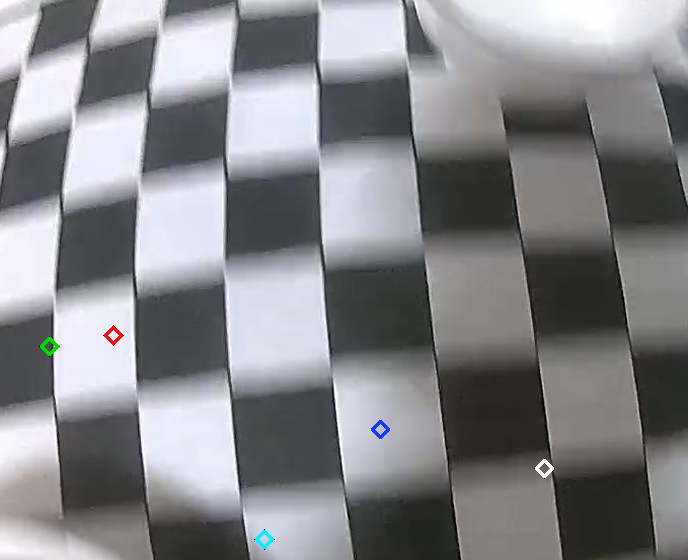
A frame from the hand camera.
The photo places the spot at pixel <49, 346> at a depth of 22.5 centimetres.
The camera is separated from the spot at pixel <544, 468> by 20.5 centimetres.
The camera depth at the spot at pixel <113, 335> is 22.6 centimetres.
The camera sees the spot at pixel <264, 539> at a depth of 20.1 centimetres.
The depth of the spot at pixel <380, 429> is 21.2 centimetres.
